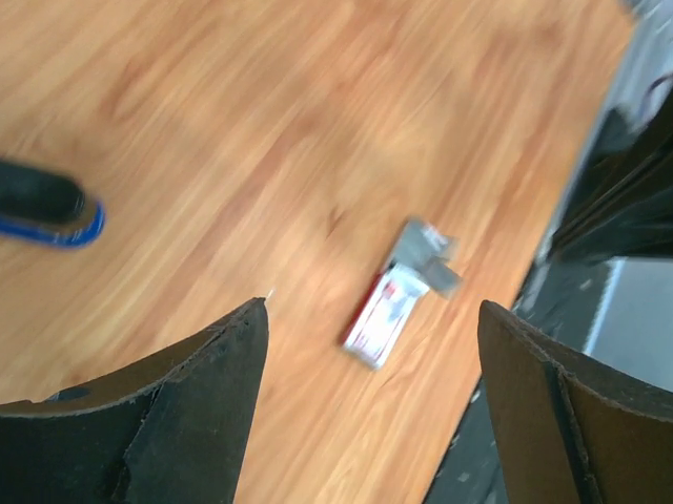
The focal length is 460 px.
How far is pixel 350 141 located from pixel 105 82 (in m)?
0.171

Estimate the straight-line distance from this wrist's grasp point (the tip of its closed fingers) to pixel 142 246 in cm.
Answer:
19.7

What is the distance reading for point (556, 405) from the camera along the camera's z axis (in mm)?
82

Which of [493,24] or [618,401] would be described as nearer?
[618,401]

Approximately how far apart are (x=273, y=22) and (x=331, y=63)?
2.03 inches

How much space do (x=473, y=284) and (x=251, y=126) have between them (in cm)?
23.9

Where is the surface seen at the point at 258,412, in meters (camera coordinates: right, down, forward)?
(-0.053, 0.111, 0.319)

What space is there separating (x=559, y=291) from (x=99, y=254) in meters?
0.423

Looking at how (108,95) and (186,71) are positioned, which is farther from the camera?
(186,71)

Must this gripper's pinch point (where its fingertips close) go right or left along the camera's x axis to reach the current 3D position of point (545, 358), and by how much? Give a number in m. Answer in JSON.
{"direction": "right", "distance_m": 0.032}

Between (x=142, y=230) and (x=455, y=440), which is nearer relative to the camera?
(x=142, y=230)

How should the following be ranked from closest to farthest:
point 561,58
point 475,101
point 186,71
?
point 186,71 → point 475,101 → point 561,58

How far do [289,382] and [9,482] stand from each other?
0.947ft

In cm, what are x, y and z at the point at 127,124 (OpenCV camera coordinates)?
(-12.9, -8.0, 29.5)

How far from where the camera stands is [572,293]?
0.474 metres

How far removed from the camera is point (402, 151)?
388 mm

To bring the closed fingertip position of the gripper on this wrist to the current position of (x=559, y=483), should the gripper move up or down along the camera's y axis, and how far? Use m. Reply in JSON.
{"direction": "down", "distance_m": 0.024}

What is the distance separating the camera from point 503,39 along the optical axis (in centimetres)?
45.5

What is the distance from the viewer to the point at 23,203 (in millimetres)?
218

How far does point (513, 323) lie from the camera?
0.114m

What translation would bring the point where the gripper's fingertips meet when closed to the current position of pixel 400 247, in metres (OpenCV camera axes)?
(0.042, -0.023, 0.227)

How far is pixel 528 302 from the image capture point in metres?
0.446

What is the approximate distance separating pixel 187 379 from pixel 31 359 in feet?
0.754

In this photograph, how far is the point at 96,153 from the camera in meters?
0.286

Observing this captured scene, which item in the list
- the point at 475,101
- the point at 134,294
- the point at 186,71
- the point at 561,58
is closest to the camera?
the point at 134,294

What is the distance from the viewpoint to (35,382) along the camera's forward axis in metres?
0.265

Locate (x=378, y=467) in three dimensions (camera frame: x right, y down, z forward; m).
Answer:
(0.034, 0.173, 0.359)
